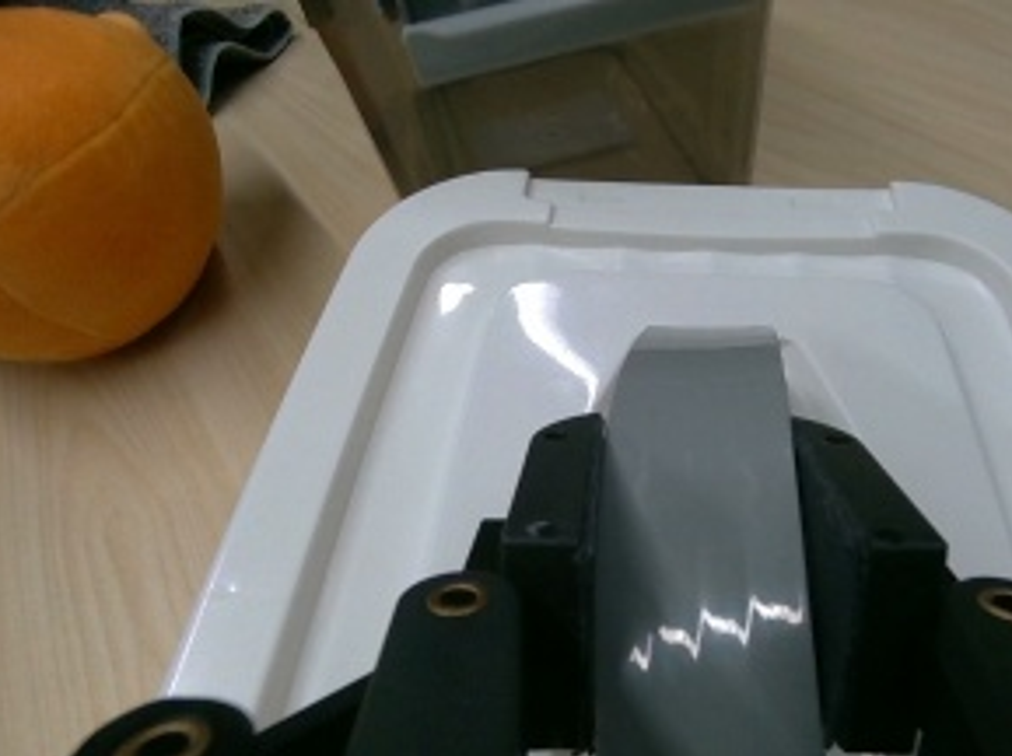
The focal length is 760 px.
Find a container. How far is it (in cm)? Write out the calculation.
Position in the image: (565, 89)
Opposite edges: (355, 98), (758, 98)
Apparent size = 758 - 355 = 403 px
Physical size ≈ 13.1 cm
Distance from the camera = focal length * physical size / apparent size = 760 * 13.1 / 403 = 24.7 cm
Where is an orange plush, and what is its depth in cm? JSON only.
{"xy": [43, 134], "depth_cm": 22.2}
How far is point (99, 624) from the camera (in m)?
0.211
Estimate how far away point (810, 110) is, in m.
0.343
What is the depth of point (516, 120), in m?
0.234
